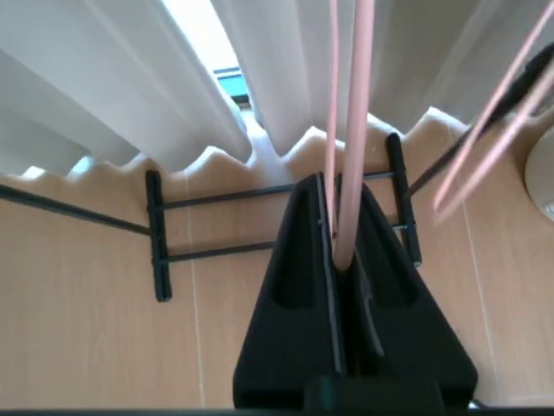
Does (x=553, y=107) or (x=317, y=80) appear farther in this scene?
(x=553, y=107)

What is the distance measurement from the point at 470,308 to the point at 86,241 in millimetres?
1170

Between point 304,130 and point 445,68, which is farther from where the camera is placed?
point 304,130

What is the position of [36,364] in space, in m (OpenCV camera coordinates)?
(-0.709, 0.464, 1.211)

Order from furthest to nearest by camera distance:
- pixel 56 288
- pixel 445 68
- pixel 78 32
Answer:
pixel 56 288, pixel 445 68, pixel 78 32

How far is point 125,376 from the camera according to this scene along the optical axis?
3.861 ft

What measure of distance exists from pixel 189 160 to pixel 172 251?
28.1cm

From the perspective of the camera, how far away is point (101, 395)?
1173 millimetres

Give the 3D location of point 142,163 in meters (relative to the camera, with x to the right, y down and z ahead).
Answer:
(-0.424, -0.142, 1.281)

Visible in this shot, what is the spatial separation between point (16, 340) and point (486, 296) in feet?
4.58

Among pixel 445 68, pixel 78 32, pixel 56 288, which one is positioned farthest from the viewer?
pixel 56 288

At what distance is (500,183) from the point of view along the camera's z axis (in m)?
1.15

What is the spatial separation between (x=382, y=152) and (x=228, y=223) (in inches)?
20.45

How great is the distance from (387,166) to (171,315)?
0.79 meters

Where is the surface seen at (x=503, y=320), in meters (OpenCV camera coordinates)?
(0.641, 0.319, 1.079)

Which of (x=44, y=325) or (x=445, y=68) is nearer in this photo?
(x=445, y=68)

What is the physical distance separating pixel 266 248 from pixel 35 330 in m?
0.74

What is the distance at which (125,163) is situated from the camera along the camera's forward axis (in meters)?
1.26

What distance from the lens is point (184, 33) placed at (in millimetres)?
621

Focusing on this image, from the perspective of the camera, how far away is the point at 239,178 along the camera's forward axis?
1243 millimetres

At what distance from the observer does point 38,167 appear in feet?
4.08

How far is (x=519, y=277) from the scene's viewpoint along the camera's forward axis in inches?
43.04

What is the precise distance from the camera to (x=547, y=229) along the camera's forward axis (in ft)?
3.63
